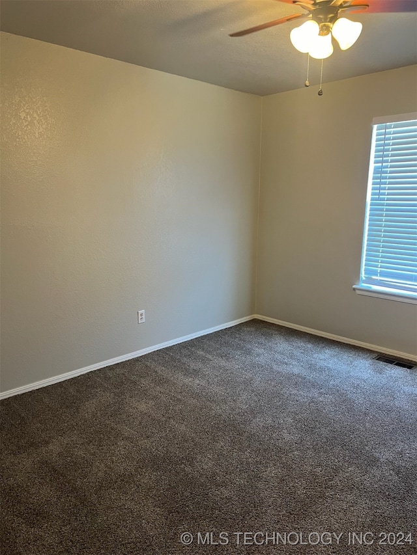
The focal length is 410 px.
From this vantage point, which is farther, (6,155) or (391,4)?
(6,155)

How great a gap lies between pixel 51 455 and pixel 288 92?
3807 mm

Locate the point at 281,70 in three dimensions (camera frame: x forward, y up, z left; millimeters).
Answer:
(3400, 1708, -599)

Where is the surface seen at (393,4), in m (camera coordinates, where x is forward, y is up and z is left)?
(2.11, 1.40, -0.95)

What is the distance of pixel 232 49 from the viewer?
113 inches

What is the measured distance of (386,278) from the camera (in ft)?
12.3

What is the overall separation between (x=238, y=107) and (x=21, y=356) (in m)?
3.06

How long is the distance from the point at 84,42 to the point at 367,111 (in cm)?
239

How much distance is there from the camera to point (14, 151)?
8.96 ft

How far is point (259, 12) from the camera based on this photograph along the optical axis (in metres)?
2.31

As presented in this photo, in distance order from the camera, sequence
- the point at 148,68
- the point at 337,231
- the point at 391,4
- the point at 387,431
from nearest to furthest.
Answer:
the point at 391,4 < the point at 387,431 < the point at 148,68 < the point at 337,231

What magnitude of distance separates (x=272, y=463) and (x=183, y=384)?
107 centimetres

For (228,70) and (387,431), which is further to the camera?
(228,70)

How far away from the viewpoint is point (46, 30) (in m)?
2.57

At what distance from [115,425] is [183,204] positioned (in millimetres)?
2055

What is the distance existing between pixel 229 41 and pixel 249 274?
8.24ft

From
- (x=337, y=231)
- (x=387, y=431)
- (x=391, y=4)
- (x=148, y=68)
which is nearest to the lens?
(x=391, y=4)

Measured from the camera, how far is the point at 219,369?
11.3 ft

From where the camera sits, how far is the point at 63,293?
3.12 meters

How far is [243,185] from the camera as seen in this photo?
4379 millimetres

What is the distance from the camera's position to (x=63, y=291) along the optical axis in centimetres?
312

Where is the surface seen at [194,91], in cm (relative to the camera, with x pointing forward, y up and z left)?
(372, 168, 13)
